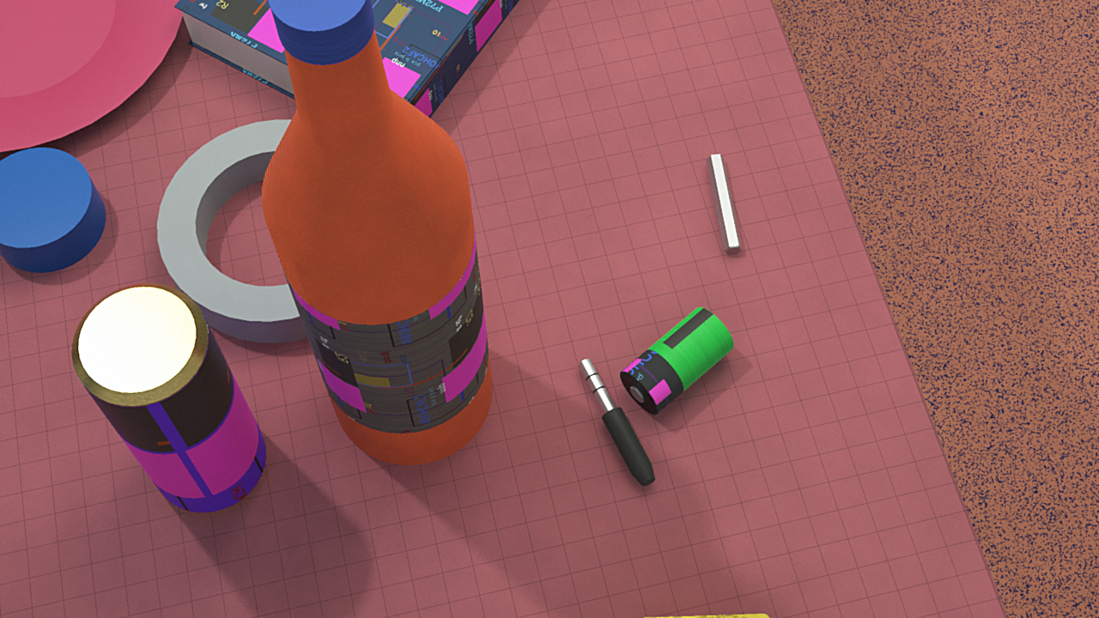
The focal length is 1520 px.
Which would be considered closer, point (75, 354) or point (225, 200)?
point (75, 354)

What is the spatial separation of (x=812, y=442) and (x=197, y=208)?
31.7 cm

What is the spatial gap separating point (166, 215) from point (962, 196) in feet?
4.309

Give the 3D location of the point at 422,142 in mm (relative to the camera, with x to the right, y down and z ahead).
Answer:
(-44, -58, 527)

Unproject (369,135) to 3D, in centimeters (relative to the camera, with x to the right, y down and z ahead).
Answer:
(-5.9, -5.7, 50.1)

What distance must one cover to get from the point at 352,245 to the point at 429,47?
267mm

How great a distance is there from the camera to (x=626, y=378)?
2.318 feet

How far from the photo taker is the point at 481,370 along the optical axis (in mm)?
669

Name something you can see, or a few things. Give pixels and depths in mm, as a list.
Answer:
- cylinder (47, 210): 740 mm
- bottle (377, 243): 530 mm

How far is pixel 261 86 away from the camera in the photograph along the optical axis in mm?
802

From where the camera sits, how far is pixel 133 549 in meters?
0.690

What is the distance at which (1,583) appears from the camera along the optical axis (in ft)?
2.243

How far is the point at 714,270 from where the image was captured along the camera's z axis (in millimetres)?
749

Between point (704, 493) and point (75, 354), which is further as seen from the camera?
point (704, 493)

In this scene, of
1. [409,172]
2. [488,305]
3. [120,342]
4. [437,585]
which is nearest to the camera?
[409,172]

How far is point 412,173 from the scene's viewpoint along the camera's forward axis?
1.714 ft

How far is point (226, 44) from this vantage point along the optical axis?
0.793 meters

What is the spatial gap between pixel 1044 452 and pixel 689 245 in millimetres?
1083
